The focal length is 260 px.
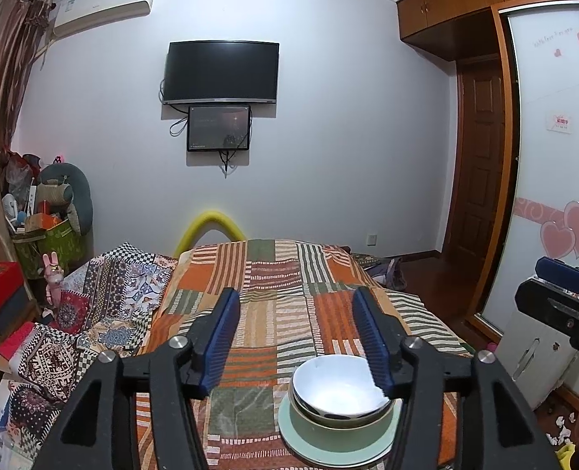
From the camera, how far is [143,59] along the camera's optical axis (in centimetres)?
120.8

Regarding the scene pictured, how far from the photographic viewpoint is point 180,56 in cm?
122.2

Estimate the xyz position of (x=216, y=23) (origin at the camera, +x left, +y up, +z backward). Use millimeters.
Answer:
(512, 1427, -1247)

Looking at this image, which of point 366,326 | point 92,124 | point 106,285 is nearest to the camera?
point 366,326

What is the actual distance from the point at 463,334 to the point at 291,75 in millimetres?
2045

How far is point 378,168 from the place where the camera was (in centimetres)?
190.9

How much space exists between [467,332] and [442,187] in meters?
1.464

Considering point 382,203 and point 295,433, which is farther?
point 382,203

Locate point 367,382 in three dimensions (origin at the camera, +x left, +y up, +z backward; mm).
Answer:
(-114, -223, -327)

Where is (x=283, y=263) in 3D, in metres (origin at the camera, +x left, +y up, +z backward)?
(0.023, -0.106, -0.948)

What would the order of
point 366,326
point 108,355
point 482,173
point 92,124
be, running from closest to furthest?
point 108,355, point 366,326, point 92,124, point 482,173

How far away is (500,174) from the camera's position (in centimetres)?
151.2

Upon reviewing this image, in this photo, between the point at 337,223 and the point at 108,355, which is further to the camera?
the point at 337,223

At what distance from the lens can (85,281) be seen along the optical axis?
2.527 ft

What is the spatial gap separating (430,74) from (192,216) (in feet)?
7.749

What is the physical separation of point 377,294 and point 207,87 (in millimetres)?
1476

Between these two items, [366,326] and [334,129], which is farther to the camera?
[334,129]

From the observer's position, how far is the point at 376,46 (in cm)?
156.7

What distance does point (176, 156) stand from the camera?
1.501 metres

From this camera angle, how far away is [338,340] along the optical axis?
509 mm

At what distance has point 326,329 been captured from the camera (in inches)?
21.22

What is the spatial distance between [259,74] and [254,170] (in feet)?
2.109

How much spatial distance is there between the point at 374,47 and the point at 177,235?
2.085 meters
